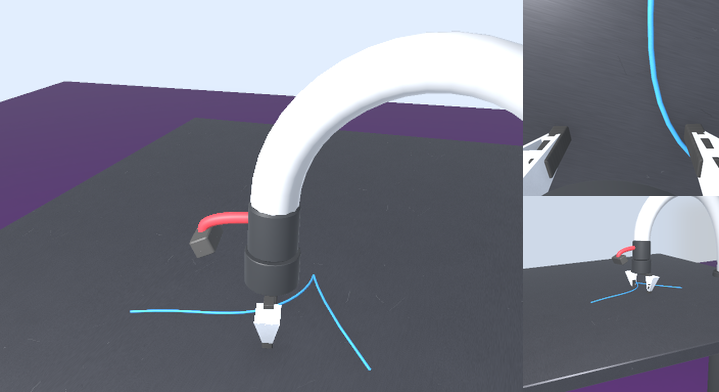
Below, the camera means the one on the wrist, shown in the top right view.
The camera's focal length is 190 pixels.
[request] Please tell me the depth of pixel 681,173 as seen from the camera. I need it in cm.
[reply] Estimated at 13.7 centimeters.
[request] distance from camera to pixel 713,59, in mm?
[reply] That's 104 millimeters.
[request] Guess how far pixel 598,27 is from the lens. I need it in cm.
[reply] It's about 10.3 centimeters away.
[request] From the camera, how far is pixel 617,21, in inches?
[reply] Around 4.0 inches.
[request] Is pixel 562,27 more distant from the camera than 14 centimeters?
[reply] no
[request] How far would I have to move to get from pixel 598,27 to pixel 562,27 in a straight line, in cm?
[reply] I'd say 2.0 centimeters.
